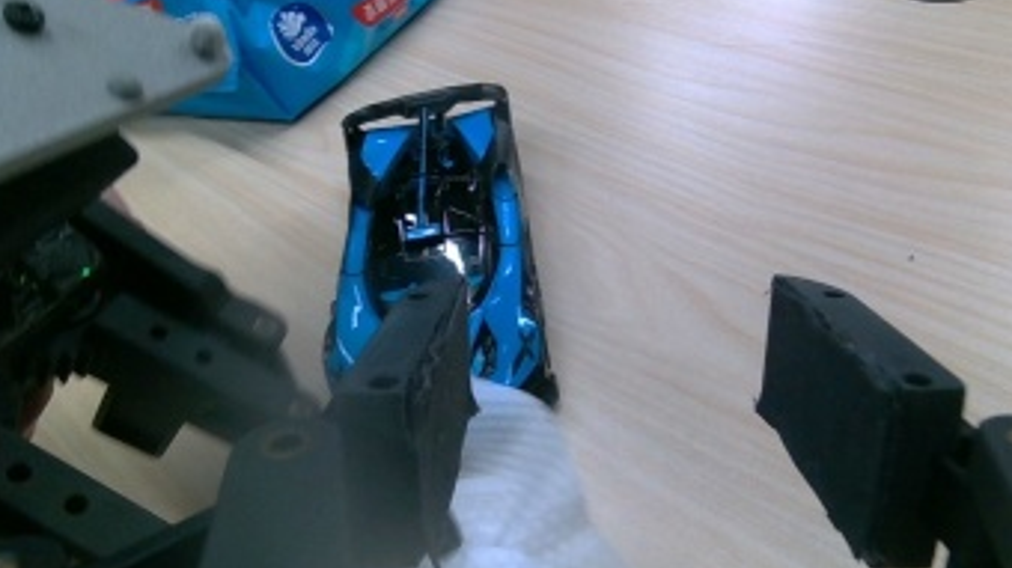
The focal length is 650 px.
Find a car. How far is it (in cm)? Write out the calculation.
Location: (439, 209)
Edges: (346, 243), (531, 243)
Span in pixels = 531 − 346 = 185 px
Real span ≈ 6.4 cm
Depth = focal length × real span / span in pixels = 650 × 6.4 / 185 = 22.5 cm
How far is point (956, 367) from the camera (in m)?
0.190
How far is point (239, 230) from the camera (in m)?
0.273
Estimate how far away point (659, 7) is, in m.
0.358
